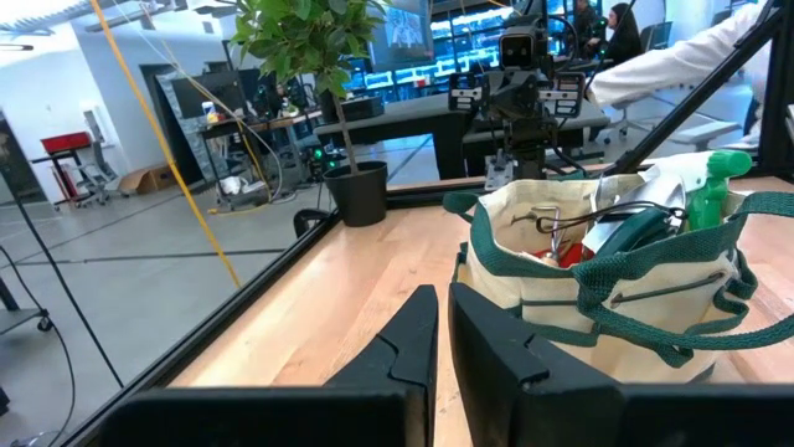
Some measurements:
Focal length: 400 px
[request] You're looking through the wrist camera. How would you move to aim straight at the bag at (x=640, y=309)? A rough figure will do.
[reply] 118 mm to the right / 58 mm down
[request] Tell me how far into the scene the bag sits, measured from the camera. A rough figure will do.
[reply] 212 mm
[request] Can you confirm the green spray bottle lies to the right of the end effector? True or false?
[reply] true
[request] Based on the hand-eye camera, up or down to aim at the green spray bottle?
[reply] up
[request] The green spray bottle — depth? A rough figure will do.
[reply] 217 mm
